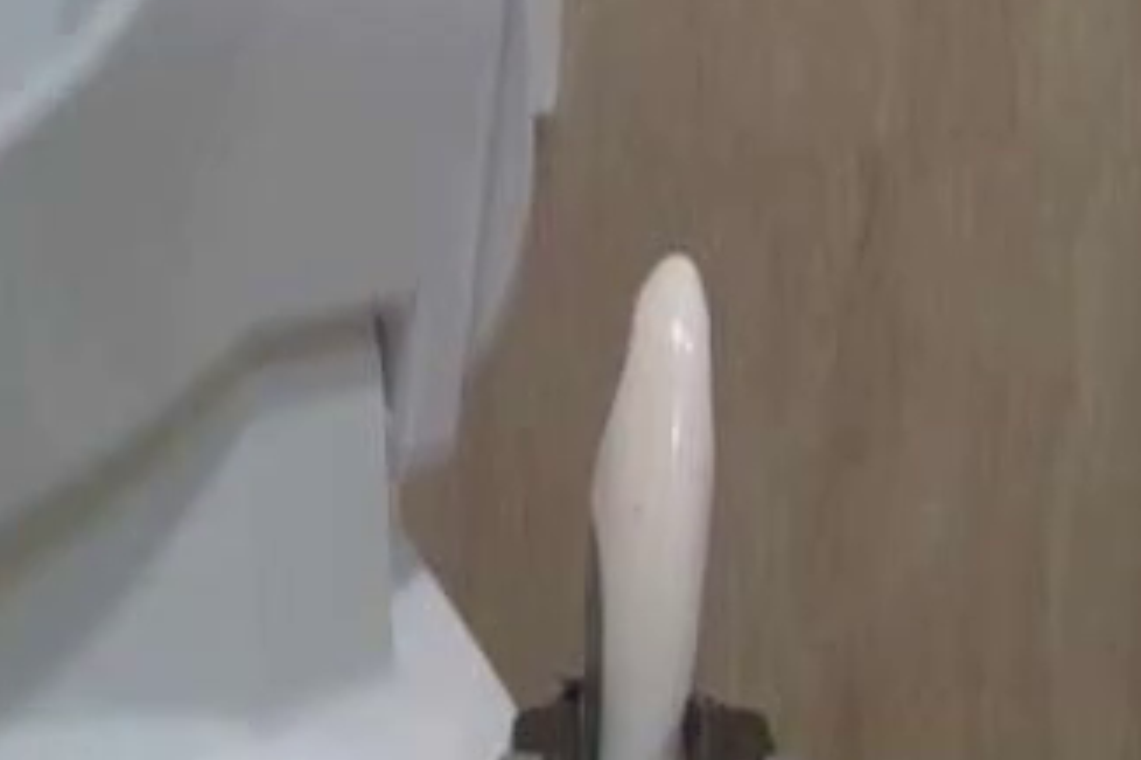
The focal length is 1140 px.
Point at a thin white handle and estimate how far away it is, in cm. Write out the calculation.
Position in the image: (659, 443)
Edge pixels: (600, 563), (705, 563)
Span in the image = 705 - 600 = 105 px
Actual span ≈ 1.9 cm
Distance = focal length * actual span / span in the image = 1140 * 1.9 / 105 = 20.6 cm
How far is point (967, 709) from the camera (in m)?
0.56
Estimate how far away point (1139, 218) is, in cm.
49.9
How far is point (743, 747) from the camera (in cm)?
19.4
